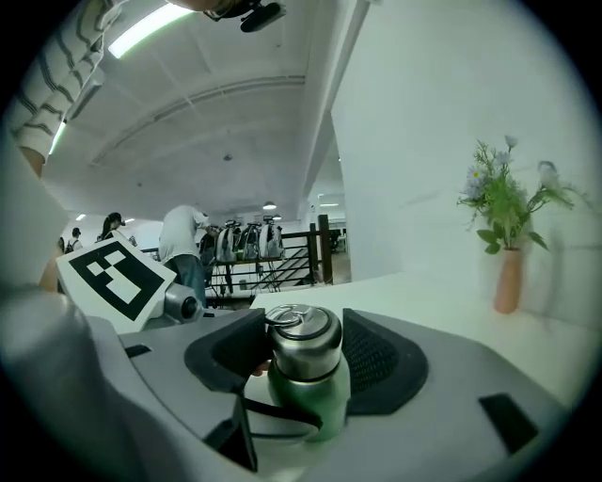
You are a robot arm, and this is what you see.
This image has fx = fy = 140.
### Could you estimate how far the steel lid at <303, 339> is from the camera?
Roughly 0.077 m

### Next: the spot at <252, 319> or the spot at <372, 293>, which is closer to the camera?
The spot at <252, 319>

### Estimate the camera's range to the spot at <247, 115>.
Roughly 2.030 m

### I want the one farther from the camera, the spot at <363, 209> or the spot at <282, 339>.
The spot at <363, 209>

### How far away from the viewer does the spot at <324, 265> sit?
Roughly 2.294 m

### What's the distance to the spot at <226, 318> from the camera position?
Roughly 0.068 m

### Roughly how far is the steel lid at <303, 339> from the spot at <363, 209> in the actual scene?
Roughly 0.899 m

